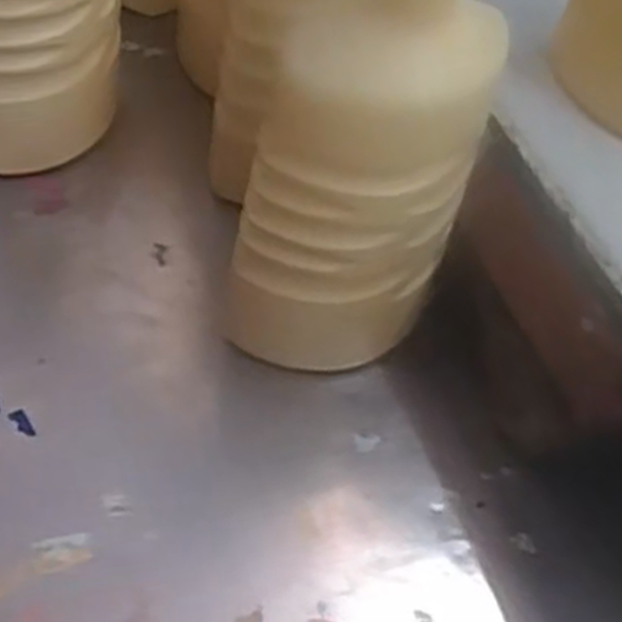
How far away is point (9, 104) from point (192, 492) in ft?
0.67

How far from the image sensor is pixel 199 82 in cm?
59.7

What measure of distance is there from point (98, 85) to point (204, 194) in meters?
0.08

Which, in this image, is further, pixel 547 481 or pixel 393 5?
pixel 547 481

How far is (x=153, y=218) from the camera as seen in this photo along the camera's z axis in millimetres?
539

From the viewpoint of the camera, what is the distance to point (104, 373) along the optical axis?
480 mm

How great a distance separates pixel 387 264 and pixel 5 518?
0.19m

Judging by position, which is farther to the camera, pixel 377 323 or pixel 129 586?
pixel 377 323

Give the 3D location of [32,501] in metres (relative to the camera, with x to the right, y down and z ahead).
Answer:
(-0.115, 0.079, 0.436)

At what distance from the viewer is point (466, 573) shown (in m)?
0.45

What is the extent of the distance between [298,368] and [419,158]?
144 millimetres

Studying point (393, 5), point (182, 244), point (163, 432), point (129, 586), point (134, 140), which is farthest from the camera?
point (134, 140)

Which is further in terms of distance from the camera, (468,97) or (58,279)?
(58,279)

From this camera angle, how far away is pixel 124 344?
0.49 meters

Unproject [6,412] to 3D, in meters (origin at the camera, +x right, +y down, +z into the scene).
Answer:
(-0.135, 0.045, 0.461)

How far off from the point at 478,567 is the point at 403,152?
0.598 ft

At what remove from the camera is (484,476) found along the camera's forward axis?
48.3cm

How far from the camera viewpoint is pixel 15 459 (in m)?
0.45

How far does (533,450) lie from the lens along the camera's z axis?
18.93 inches

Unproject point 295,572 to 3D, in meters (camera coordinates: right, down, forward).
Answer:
(-0.007, 0.105, 0.440)

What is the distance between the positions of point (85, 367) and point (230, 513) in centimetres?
9.5

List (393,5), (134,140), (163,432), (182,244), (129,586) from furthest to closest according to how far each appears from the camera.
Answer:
(134,140)
(182,244)
(163,432)
(129,586)
(393,5)

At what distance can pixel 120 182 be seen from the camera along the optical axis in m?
0.56
